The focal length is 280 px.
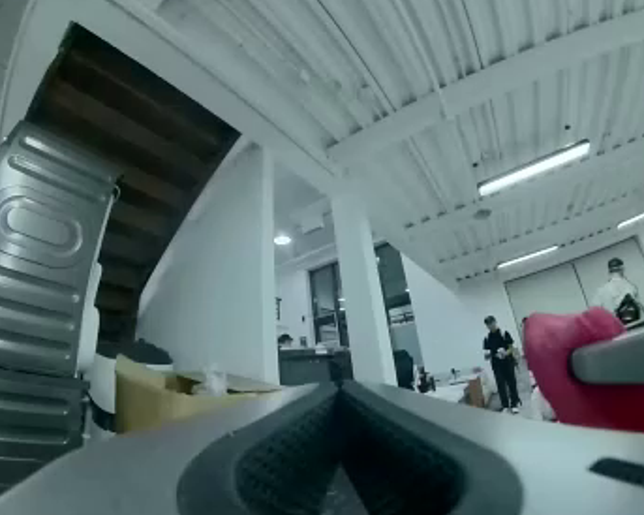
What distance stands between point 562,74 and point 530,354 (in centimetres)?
282.1

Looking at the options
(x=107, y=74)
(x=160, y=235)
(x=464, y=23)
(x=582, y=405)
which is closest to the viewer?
(x=582, y=405)

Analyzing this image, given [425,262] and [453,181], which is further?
[425,262]

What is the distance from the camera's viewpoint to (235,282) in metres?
1.668

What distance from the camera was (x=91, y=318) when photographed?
85.0 cm

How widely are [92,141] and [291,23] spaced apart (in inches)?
56.63

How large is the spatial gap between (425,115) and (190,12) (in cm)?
166.0

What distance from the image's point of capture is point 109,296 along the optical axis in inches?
83.45

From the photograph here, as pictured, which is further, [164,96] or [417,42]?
[164,96]

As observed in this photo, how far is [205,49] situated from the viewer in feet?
4.250

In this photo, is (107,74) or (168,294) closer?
(107,74)

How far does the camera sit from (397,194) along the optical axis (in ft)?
10.103

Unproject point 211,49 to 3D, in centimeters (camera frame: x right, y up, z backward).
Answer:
(-63.5, 116.1, -132.5)

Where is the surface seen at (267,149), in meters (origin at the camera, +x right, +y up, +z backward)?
(-0.394, 0.772, -1.937)

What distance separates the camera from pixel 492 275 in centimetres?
499.6

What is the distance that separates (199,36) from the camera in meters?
1.265

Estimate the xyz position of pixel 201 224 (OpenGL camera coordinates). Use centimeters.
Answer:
(-94.6, 25.5, -213.8)

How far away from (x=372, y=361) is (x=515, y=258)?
4047 millimetres

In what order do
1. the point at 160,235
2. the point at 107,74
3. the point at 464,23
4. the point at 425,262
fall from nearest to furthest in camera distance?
1. the point at 107,74
2. the point at 464,23
3. the point at 160,235
4. the point at 425,262

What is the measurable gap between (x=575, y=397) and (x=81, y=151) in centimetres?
145.3

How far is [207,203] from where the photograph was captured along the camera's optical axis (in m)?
2.177

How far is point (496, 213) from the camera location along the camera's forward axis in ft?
11.404

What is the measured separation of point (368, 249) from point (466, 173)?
155.6cm
